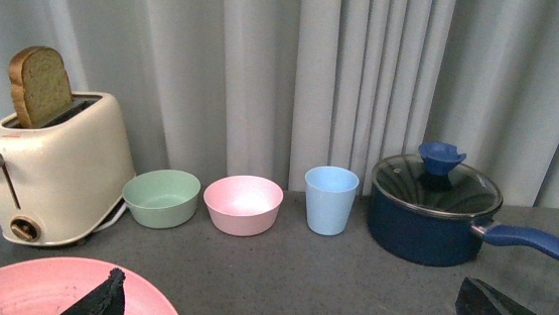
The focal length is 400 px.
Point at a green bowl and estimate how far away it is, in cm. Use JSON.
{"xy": [161, 198], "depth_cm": 64.9}
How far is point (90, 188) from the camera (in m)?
0.545
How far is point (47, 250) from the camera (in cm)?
53.7
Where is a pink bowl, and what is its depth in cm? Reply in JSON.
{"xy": [242, 203], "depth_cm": 63.1}
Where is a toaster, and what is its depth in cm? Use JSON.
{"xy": [54, 178], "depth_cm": 48.7}
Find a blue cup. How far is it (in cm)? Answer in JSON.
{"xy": [333, 201], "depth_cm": 53.8}
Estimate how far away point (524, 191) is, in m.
0.639
